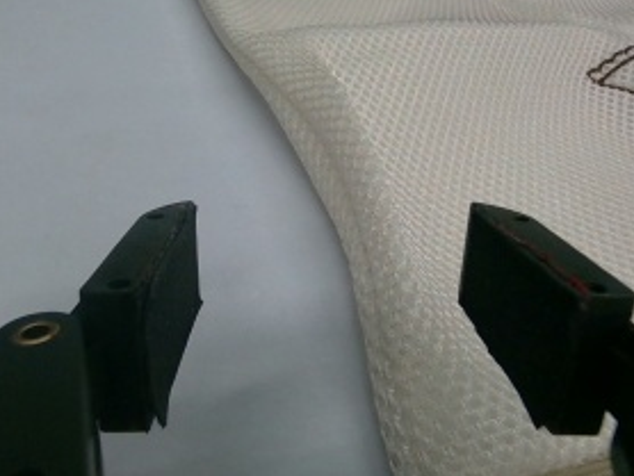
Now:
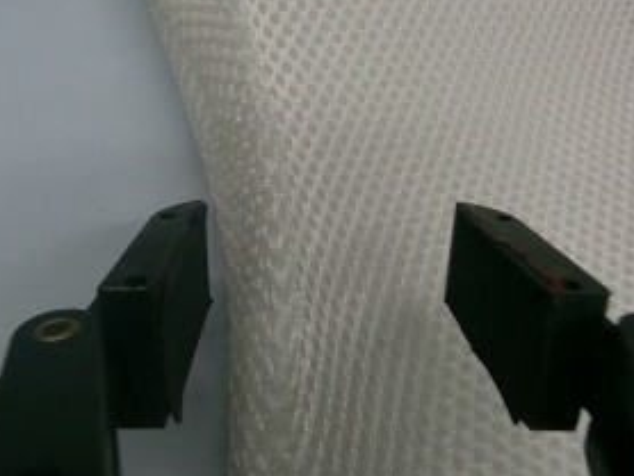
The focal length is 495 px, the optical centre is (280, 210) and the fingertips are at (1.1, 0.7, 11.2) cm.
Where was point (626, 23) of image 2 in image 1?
[578, 91]
